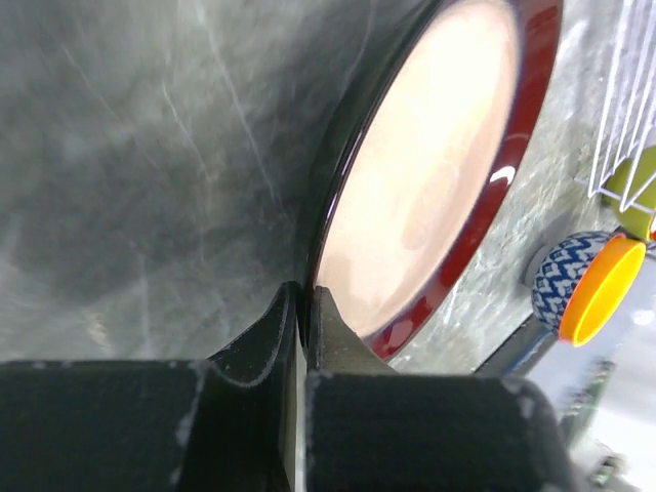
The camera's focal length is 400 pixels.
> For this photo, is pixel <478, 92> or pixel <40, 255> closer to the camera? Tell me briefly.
Pixel <40, 255>, it seems.
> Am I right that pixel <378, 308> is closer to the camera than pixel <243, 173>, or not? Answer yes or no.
no
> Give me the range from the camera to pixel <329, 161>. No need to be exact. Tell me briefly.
The depth is 0.13 m.
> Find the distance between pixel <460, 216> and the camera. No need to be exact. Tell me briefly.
Somewhere near 0.26 m.
